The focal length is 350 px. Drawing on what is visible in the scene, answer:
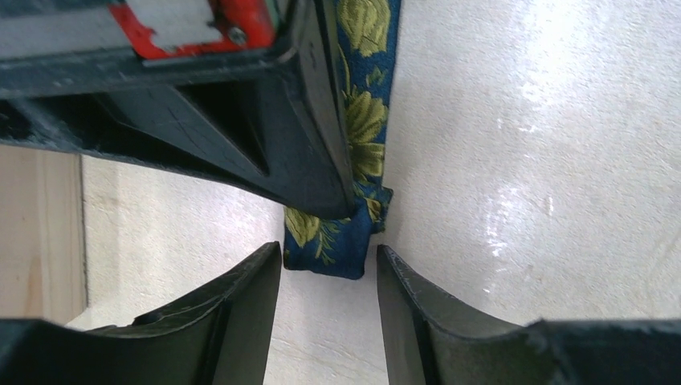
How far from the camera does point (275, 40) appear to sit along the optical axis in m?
0.048

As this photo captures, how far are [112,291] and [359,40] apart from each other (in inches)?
6.96

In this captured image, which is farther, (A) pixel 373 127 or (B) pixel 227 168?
(A) pixel 373 127

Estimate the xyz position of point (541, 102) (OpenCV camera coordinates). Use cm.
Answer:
(7.3, -3.4, 12.8)

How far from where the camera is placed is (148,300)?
0.590ft

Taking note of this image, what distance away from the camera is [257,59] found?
0.159ft

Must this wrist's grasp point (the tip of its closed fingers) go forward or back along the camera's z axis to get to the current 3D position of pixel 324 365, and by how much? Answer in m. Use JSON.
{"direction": "forward", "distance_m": 0.025}

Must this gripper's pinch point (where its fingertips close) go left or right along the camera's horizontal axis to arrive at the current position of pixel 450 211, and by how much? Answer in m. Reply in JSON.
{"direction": "right", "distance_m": 0.051}

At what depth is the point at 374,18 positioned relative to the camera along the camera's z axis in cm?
12.5

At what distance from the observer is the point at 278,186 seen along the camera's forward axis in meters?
0.107

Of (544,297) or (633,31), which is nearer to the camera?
(633,31)

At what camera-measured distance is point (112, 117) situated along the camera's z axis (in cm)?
8.5

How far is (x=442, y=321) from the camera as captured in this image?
0.070m

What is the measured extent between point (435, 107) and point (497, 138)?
0.087 feet

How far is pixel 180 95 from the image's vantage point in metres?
0.072

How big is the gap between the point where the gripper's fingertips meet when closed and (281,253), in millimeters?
21

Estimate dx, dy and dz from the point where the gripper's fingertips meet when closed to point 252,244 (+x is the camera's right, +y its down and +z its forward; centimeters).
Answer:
(-3.6, -0.1, 1.3)

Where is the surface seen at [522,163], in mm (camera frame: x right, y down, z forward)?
(69, -12, 134)

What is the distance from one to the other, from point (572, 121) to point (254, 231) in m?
0.137

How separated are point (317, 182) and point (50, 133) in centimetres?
6.5

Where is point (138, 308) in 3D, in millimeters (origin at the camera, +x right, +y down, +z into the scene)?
(-110, 61, 182)

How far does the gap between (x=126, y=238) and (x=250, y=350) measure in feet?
0.367

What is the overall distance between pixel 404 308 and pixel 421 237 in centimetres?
6.7

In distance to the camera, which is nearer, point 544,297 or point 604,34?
point 604,34

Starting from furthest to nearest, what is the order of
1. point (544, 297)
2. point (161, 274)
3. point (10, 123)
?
point (161, 274), point (544, 297), point (10, 123)

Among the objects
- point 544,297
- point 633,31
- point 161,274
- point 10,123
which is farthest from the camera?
point 161,274

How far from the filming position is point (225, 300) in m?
0.085
